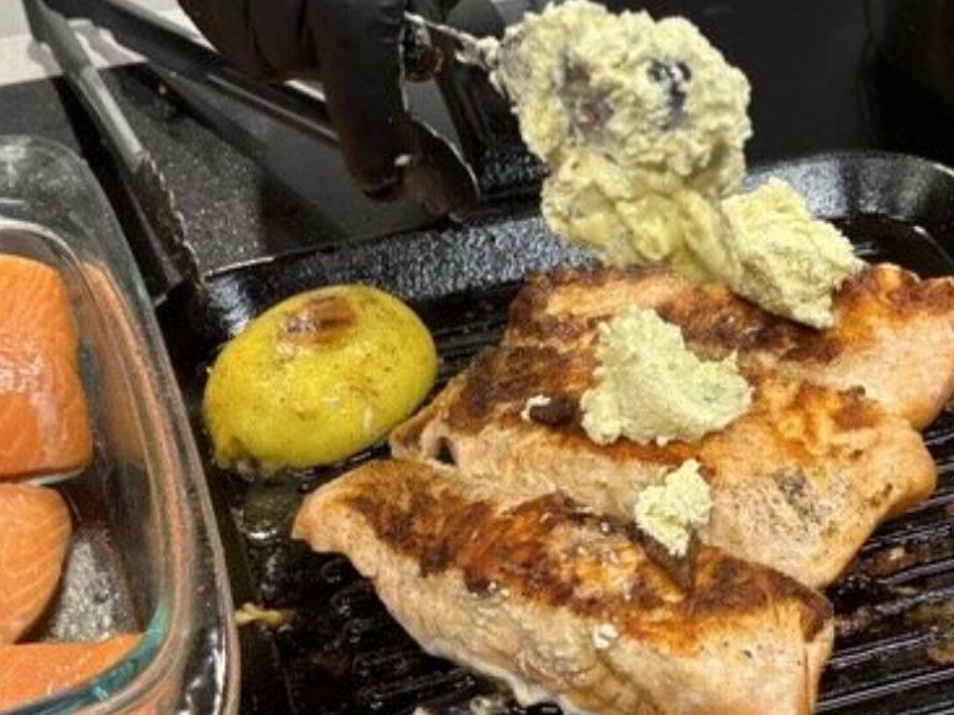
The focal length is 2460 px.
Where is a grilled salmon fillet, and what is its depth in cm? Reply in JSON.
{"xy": [748, 463], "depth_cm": 66.1}
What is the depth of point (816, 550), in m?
0.65
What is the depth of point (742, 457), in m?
0.66
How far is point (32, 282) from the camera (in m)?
0.67
